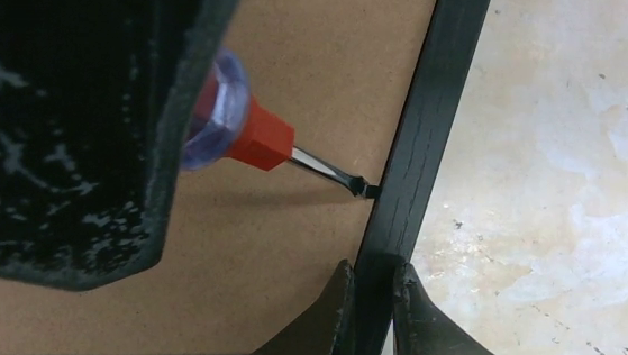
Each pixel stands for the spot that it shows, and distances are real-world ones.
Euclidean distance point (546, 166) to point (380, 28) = 73 millimeters
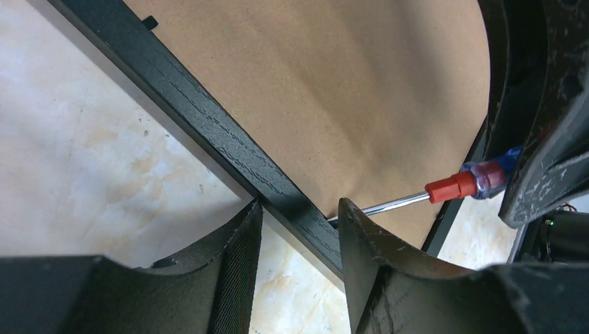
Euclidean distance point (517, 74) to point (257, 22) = 124 millimeters
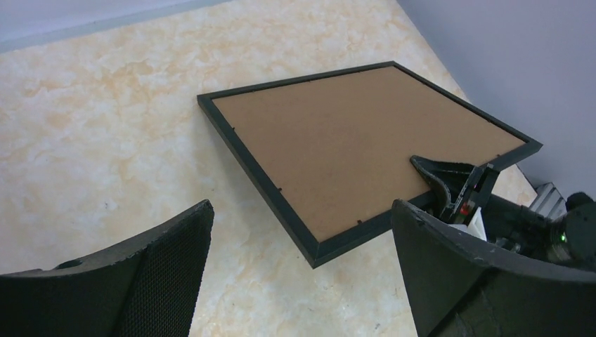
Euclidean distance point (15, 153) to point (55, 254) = 140 millimeters
